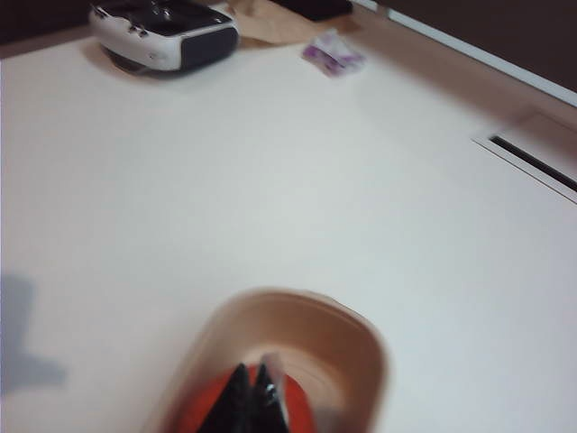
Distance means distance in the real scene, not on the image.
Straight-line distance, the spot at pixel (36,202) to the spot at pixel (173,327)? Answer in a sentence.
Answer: The distance is about 0.198 m.
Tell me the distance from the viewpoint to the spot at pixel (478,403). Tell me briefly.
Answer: Depth: 0.267 m.
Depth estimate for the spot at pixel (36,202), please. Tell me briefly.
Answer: Around 0.386 m.
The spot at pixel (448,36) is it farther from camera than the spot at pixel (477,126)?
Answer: yes
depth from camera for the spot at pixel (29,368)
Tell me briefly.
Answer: Maybe 0.280 m.
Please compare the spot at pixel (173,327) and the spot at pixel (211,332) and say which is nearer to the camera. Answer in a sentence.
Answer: The closer one is the spot at pixel (211,332).
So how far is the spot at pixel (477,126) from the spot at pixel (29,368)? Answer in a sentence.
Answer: I get 0.480 m.
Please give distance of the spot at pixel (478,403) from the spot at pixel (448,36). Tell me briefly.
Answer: Best guess: 0.510 m.
